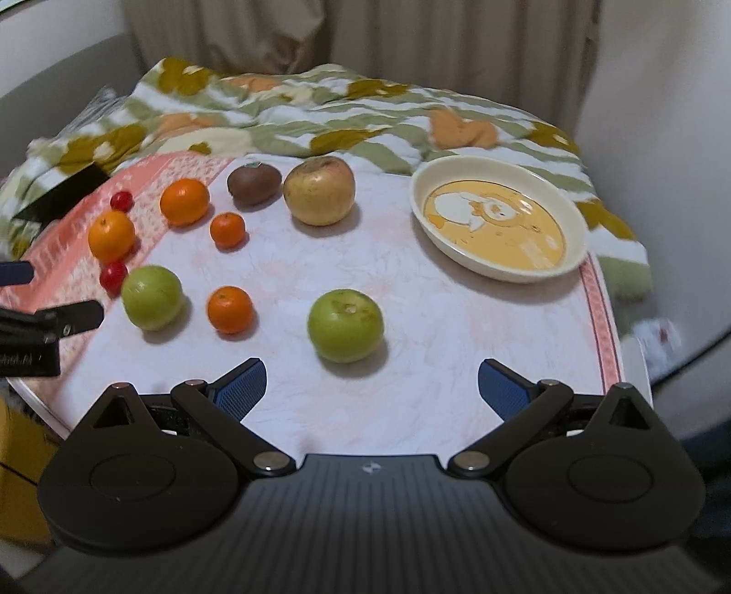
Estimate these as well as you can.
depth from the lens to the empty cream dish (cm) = 33.6
